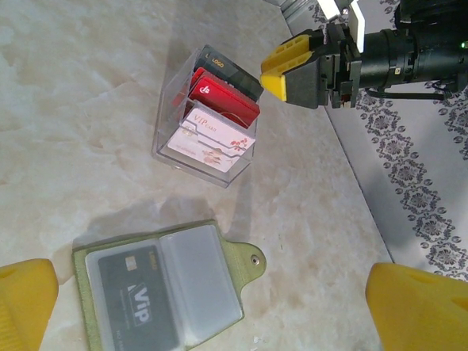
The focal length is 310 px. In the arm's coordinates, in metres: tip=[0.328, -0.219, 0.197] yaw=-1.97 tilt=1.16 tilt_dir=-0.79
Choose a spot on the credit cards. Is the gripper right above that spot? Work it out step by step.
Credit cards: pixel (221, 102)
Spot straight below the gripper: (37, 319)
Error right in the picture ~ 0.113 m
Error up in the picture ~ 0.219 m
Picture right, in the arm's axes = (cos(yaw), sin(yaw)) = (cos(-1.97), sin(-1.97)) = (-0.389, -0.921)
Picture up, in the arm's axes = (-sin(yaw), cos(yaw)) = (0.921, -0.389)
Move = error right * picture right + error up * picture up = 0.113 * (-0.389, -0.921) + 0.219 * (0.921, -0.389) = (0.158, -0.189) m
Target = tip + move = (0.328, -0.219) + (0.158, -0.189) = (0.486, -0.408) m
Distance to move = sqrt(0.158**2 + (-0.189)**2) = 0.246 m
Lined up (within 0.02 m)? 0.246 >= 0.02, so no
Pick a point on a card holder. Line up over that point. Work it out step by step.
Card holder: pixel (237, 254)
Spot straight below the gripper: (37, 319)
Error right in the picture ~ 0.183 m
Error up in the picture ~ 0.076 m
Picture right, in the arm's axes = (cos(yaw), sin(yaw)) = (cos(-1.97), sin(-1.97)) = (-0.389, -0.921)
Picture up, in the arm's axes = (-sin(yaw), cos(yaw)) = (0.921, -0.389)
Move = error right * picture right + error up * picture up = 0.183 * (-0.389, -0.921) + 0.076 * (0.921, -0.389) = (-0.001, -0.198) m
Target = tip + move = (0.328, -0.219) + (-0.001, -0.198) = (0.327, -0.417) m
Distance to move = sqrt((-0.001)**2 + (-0.198)**2) = 0.198 m
Already lined up (within 0.02 m)? 0.198 >= 0.02, so no
